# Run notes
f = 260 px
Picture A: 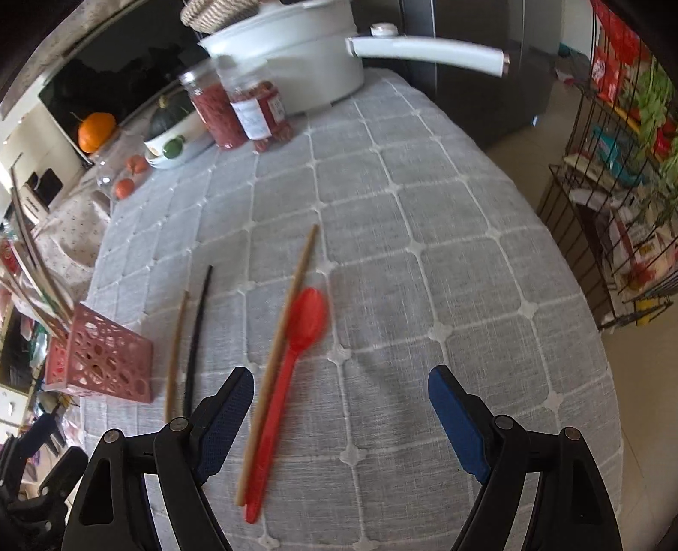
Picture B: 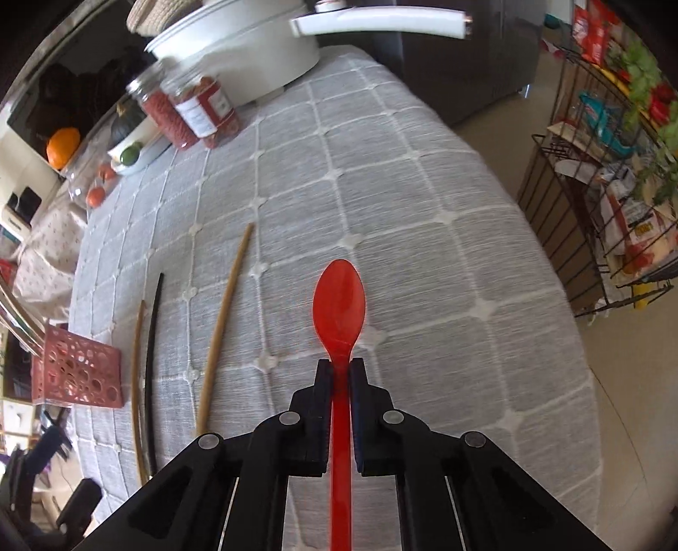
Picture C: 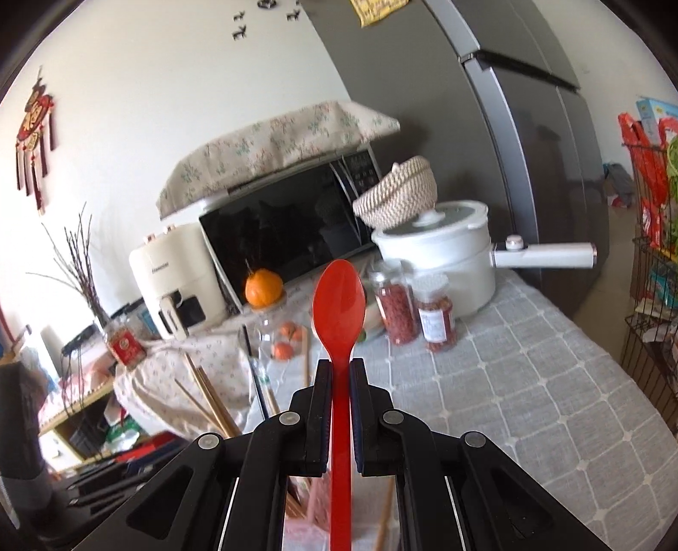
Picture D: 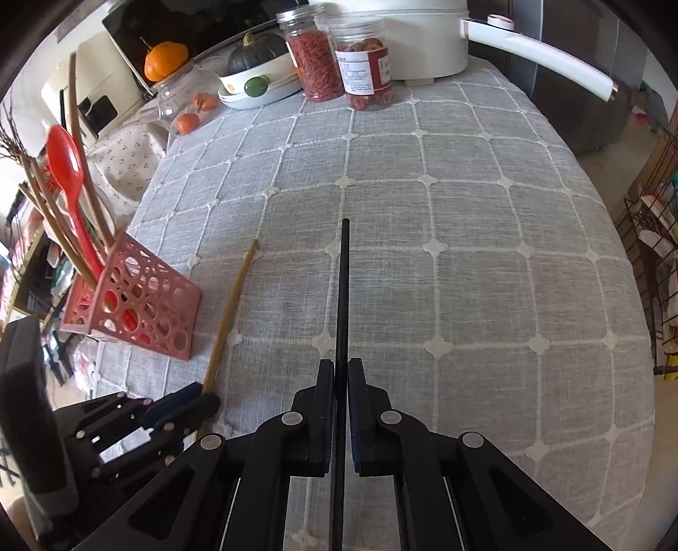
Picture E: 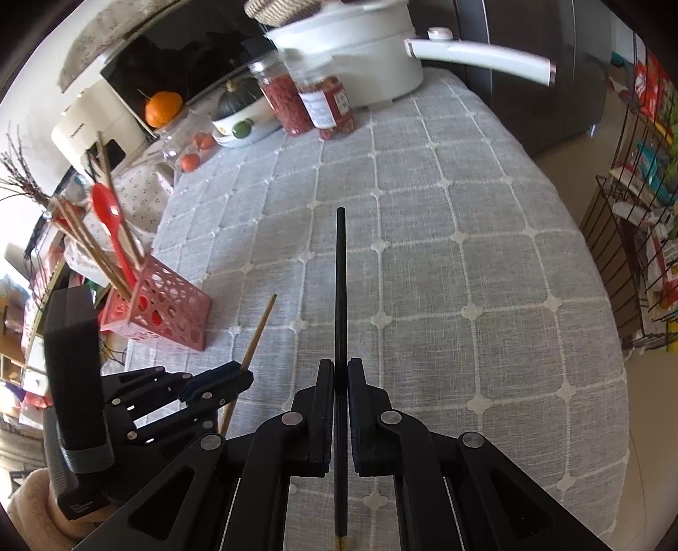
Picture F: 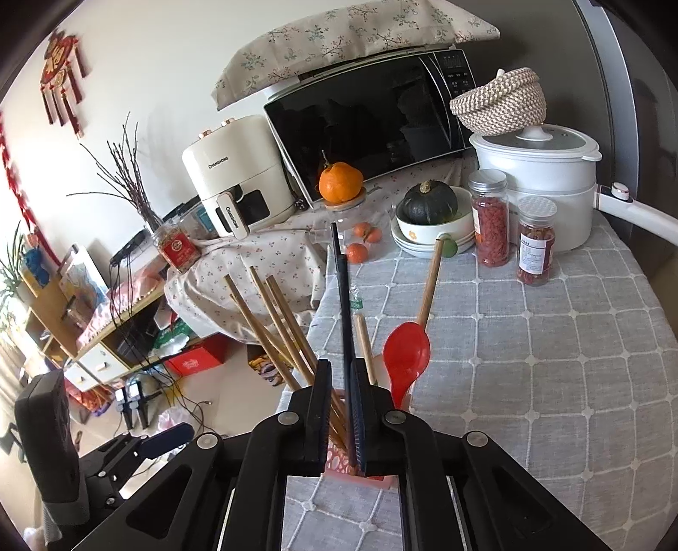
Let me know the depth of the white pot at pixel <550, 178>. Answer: 254 millimetres
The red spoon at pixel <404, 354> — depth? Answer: 138 millimetres
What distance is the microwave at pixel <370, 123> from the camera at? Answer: 470 millimetres
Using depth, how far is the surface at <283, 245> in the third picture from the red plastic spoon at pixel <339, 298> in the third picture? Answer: 499 millimetres
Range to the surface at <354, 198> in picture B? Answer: 198 millimetres
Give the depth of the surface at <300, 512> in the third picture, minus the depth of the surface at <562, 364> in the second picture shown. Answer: 62 millimetres
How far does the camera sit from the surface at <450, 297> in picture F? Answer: 363 millimetres
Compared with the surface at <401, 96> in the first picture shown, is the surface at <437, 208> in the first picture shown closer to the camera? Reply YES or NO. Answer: YES
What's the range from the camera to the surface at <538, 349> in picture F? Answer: 240 millimetres
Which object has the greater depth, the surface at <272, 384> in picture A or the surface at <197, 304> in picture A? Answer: The surface at <197, 304> in picture A
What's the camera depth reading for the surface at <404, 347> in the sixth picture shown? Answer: 137 millimetres
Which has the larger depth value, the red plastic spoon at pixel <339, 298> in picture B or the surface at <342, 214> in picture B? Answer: The surface at <342, 214> in picture B
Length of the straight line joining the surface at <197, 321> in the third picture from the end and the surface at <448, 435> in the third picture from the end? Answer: 206 millimetres
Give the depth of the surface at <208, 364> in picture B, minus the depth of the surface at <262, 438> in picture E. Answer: 107 millimetres
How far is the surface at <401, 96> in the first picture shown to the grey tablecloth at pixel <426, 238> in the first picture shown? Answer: 266 millimetres
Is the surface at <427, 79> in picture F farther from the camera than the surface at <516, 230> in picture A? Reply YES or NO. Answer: YES
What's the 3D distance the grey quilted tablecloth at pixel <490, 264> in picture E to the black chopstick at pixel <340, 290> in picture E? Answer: 133 millimetres
